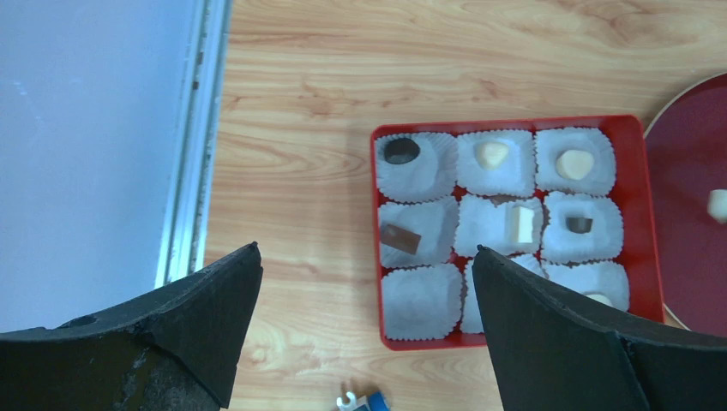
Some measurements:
### whats the distance to the brown bar at x=400, y=238 from the gripper fingers
about 0.220 metres

### The white bar at x=519, y=223 within 0.2 metres of the fingers' ends?
nope

